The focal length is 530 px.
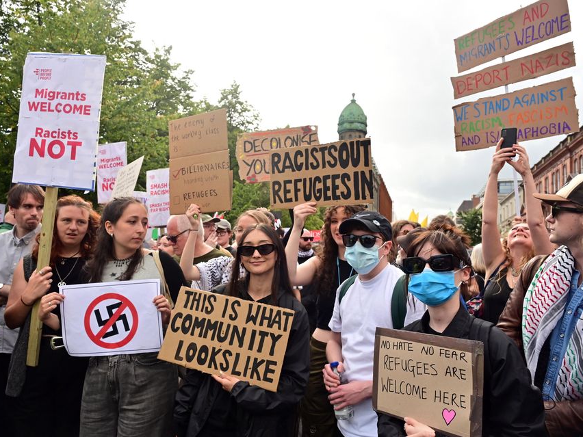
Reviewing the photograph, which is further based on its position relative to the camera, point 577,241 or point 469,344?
point 577,241

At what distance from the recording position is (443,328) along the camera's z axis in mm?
2486

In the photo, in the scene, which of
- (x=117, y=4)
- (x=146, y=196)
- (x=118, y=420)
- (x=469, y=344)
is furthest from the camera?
(x=117, y=4)

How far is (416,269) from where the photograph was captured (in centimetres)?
264

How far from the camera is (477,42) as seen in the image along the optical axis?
17.0 ft

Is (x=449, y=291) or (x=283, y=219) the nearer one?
(x=449, y=291)

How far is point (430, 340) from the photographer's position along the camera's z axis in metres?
2.33

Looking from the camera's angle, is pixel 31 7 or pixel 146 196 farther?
pixel 31 7

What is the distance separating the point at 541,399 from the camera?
2215 mm

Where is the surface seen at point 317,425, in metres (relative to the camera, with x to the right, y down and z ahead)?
(0.18, 1.47, 3.78)

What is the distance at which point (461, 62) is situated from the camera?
532cm

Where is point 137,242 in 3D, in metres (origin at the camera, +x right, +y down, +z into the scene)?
(-1.03, 0.16, 3.55)

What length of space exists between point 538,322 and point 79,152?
3222 mm

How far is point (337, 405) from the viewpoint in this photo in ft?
10.6

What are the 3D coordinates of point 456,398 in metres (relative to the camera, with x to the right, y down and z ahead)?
(0.68, 0.74, 2.21)

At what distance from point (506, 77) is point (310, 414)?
11.3 ft

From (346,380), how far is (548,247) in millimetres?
1666

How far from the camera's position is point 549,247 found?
12.0ft

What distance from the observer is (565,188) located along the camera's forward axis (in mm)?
2865

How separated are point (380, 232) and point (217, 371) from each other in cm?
134

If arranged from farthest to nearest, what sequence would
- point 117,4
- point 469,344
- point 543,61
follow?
point 117,4
point 543,61
point 469,344

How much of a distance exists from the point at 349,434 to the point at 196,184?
2.90m

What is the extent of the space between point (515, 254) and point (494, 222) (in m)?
0.76
